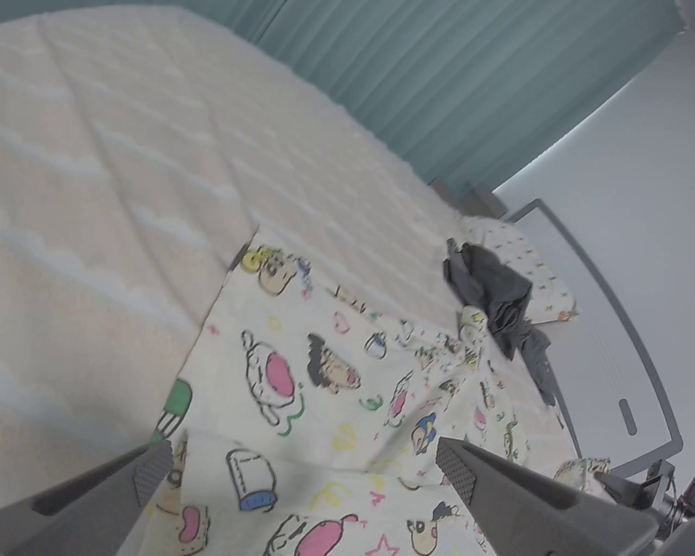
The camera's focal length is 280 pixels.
The z-distance from the camera to pixel (70, 344) is 0.093 metres.
In camera coordinates, pixel (248, 176) has a depth of 0.297 metres.
Measured point to point, pixel (510, 347) and pixel (304, 217) are 0.612 metres apart.
